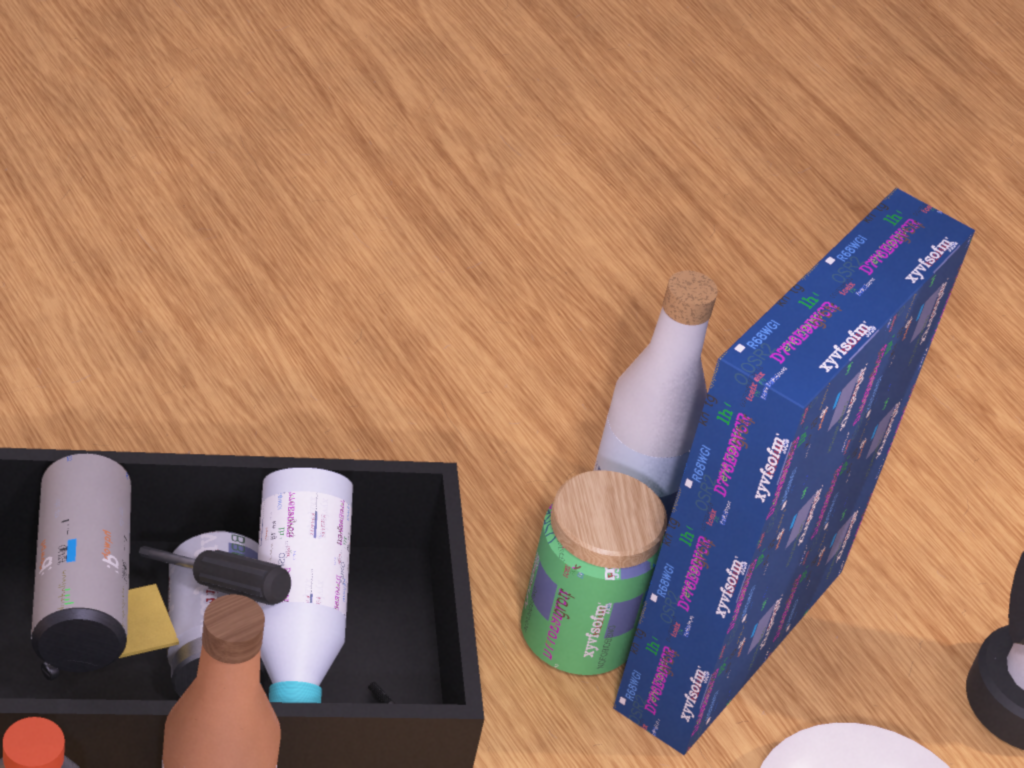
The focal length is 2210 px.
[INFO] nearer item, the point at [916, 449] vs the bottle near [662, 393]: The bottle near [662, 393].
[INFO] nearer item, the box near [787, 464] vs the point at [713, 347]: The box near [787, 464].
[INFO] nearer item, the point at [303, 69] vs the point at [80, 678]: The point at [80, 678].
